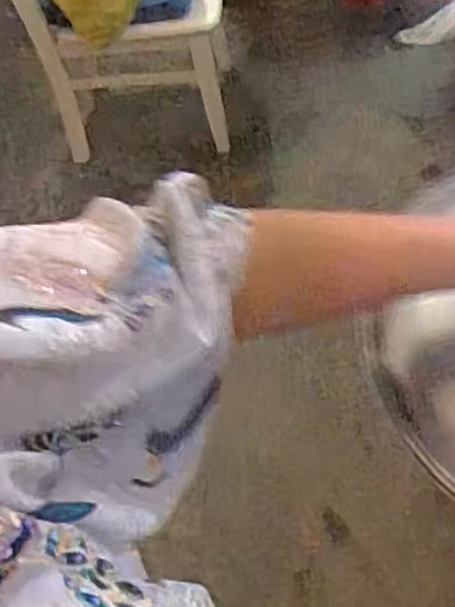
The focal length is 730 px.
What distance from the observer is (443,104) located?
1.938 metres

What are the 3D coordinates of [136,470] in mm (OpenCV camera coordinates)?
(-50, 94, 436)

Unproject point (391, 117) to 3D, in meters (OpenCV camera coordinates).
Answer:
(0.482, -0.550, 2.072)

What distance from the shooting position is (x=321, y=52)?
216.8 cm

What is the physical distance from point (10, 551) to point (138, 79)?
184.1cm

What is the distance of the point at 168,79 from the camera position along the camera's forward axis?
1933 mm

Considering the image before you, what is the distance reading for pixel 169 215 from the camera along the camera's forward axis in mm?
423

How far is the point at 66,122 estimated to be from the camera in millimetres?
2172

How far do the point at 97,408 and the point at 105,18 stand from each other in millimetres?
1520

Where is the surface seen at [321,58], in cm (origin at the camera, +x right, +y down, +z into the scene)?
(29.0, -75.4, 216.7)

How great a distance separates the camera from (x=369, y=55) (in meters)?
2.015

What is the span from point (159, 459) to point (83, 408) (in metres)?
0.117

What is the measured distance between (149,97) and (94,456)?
5.673 feet

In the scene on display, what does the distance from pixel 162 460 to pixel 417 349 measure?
9.21 inches

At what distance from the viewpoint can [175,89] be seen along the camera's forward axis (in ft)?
6.449

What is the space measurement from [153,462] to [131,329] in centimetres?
13.9

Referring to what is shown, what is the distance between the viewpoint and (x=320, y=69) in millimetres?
2180

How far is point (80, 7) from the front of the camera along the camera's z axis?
5.485 ft
